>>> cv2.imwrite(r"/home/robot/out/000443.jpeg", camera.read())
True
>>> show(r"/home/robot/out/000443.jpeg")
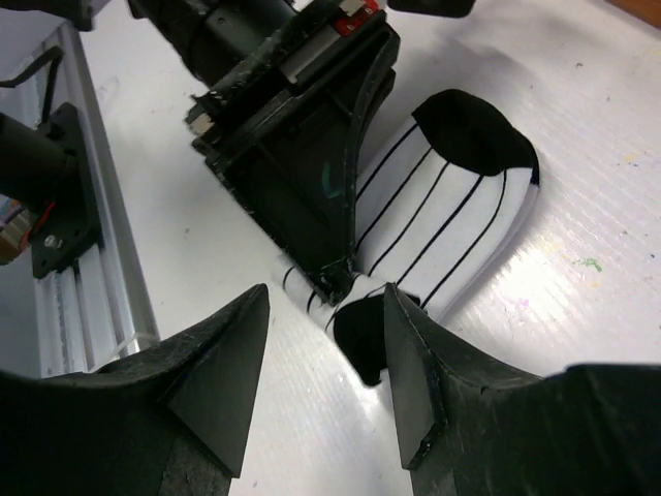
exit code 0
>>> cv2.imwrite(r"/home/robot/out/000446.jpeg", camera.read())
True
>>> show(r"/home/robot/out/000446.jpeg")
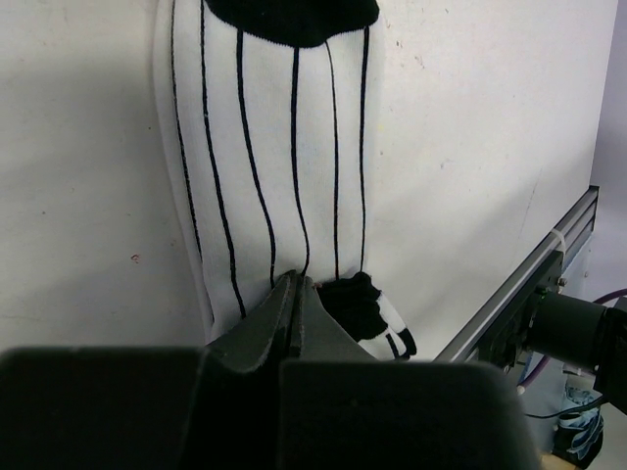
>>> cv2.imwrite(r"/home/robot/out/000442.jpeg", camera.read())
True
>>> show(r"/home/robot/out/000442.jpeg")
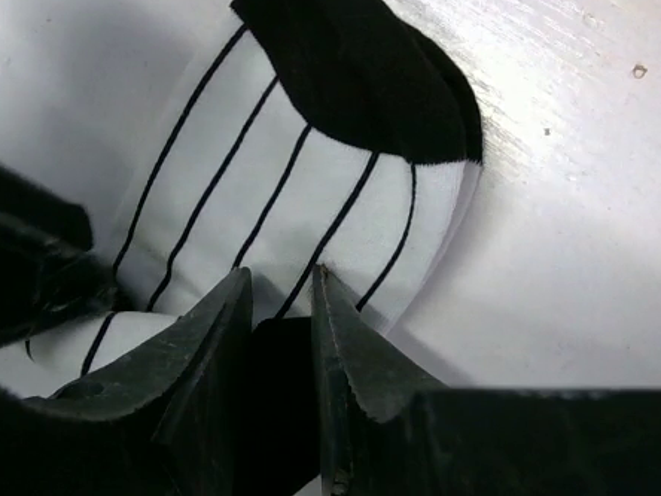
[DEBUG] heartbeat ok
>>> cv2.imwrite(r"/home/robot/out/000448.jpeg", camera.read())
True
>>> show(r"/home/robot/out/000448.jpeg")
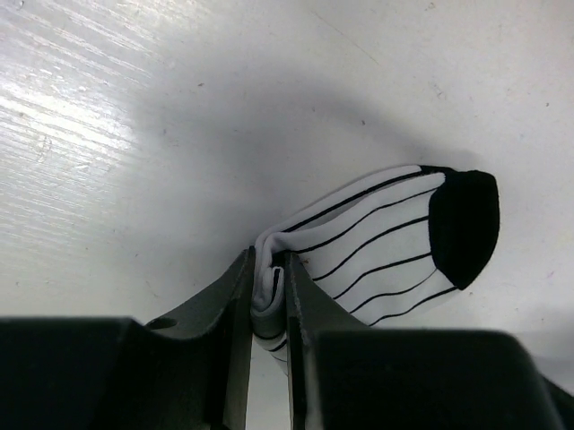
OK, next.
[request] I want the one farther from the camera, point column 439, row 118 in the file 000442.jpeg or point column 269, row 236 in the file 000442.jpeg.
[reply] Point column 269, row 236 in the file 000442.jpeg, it's more distant.
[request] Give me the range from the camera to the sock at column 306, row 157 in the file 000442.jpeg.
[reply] Approximately 14.3 centimeters.
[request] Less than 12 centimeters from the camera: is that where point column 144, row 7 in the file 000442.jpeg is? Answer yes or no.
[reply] No.
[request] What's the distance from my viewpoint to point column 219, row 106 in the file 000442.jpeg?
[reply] It's about 15.4 centimeters away.
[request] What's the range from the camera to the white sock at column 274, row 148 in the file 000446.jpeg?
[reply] 12.7 centimeters or so.
